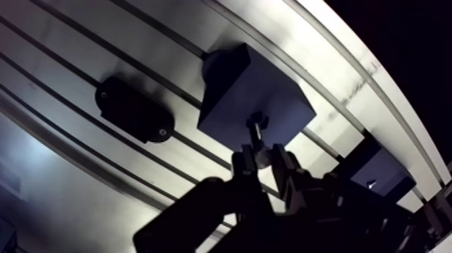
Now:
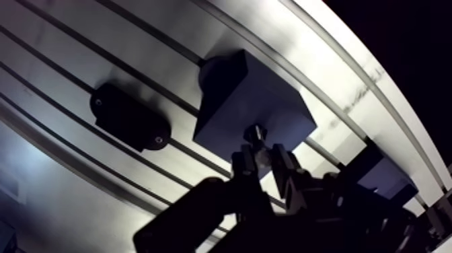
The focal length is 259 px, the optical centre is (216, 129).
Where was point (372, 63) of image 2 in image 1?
[368, 57]
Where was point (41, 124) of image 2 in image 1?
[45, 119]
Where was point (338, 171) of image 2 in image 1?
[337, 163]
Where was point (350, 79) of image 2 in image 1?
[347, 72]
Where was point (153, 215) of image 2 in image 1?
[155, 209]
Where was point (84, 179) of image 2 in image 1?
[87, 173]
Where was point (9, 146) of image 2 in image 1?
[12, 141]
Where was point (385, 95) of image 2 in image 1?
[381, 87]
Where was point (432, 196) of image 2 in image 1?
[430, 189]
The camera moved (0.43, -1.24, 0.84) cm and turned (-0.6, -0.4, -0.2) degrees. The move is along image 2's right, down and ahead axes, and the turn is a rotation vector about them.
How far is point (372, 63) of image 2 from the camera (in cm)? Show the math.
Same point in image 1: (368, 57)
Lens distortion: too large to triangulate
Depth by eye ≈ 23.4 cm
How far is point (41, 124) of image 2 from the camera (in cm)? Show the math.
Same point in image 1: (45, 119)
Lens distortion: too large to triangulate
Depth by eye ≈ 30.5 cm
